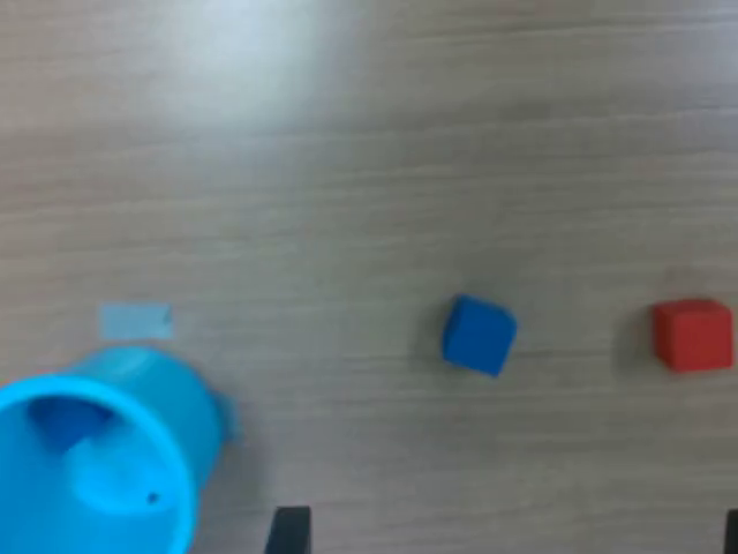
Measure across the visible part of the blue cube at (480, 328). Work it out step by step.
True span ≈ 3.0 cm
Edges: (467, 367), (490, 303)
Span in the image = √((490 - 467)² + (367 - 303)²) = 68 px
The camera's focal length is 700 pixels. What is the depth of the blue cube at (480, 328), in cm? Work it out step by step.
Depth = focal length · true span / span in the image = 700 · 3.0 / 68 = 30.9 cm
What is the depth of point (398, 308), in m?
0.329
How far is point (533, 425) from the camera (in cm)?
33.7
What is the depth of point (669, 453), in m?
0.337
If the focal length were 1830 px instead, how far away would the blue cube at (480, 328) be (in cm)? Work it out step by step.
Depth = focal length · true span / span in the image = 1830 · 3.0 / 68 = 80.7 cm
